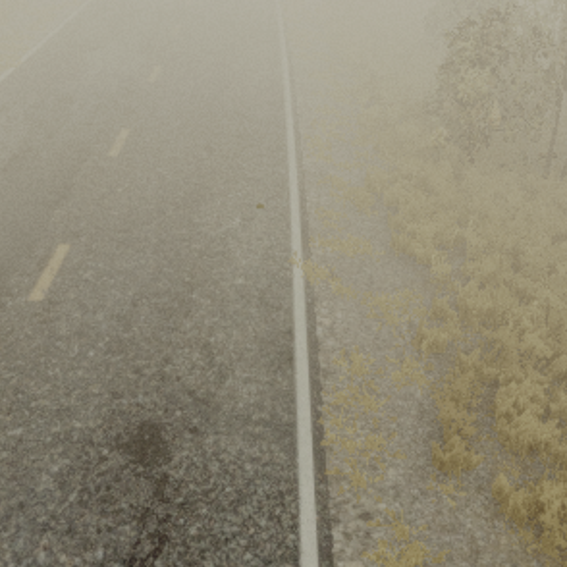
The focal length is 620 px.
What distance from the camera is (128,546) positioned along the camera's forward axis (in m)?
5.76

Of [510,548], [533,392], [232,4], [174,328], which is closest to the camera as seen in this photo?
[510,548]

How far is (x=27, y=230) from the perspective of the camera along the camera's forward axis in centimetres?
1031

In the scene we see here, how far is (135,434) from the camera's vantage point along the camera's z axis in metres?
6.89

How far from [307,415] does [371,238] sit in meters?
4.93

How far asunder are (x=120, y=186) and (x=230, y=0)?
1818 cm

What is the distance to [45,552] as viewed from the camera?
223 inches

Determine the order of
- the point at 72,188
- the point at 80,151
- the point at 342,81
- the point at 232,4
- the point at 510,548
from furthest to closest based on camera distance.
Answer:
1. the point at 232,4
2. the point at 342,81
3. the point at 80,151
4. the point at 72,188
5. the point at 510,548

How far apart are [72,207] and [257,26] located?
15529 mm

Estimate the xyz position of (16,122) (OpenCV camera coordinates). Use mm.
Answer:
(-5676, -3419, 14132)

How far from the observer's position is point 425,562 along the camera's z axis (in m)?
5.97

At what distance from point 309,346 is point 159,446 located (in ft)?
8.55

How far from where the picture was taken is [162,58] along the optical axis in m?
18.9

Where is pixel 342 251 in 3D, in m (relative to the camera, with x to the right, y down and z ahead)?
(1.07, -0.53, 10.83)

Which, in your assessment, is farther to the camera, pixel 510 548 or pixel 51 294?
pixel 51 294

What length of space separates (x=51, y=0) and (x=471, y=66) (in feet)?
60.1

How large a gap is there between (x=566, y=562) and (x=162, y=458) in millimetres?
4325

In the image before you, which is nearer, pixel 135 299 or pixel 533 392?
pixel 533 392

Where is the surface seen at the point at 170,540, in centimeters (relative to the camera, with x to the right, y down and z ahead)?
(-105, 245, 584)

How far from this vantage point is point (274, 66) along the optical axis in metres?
19.7

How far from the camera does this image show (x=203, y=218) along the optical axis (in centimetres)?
1110

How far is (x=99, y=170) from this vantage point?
12.3m
